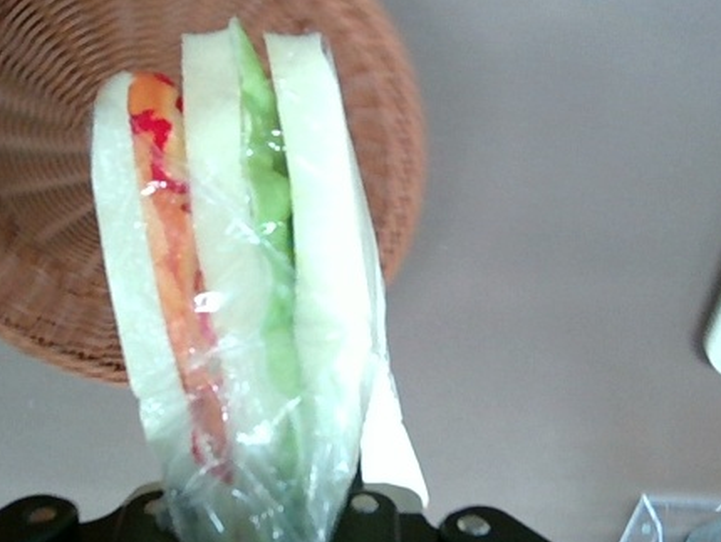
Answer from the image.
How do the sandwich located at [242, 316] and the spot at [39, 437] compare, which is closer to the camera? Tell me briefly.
The sandwich located at [242, 316].
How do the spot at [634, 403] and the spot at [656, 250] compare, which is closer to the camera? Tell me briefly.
The spot at [656, 250].
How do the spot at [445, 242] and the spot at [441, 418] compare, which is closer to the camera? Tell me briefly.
The spot at [445, 242].
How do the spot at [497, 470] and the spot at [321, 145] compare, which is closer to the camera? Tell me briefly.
The spot at [321, 145].
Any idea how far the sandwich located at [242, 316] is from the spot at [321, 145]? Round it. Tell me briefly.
About 4 cm apart.
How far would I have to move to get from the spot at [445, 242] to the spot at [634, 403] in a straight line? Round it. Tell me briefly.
Best guess: 21 cm.
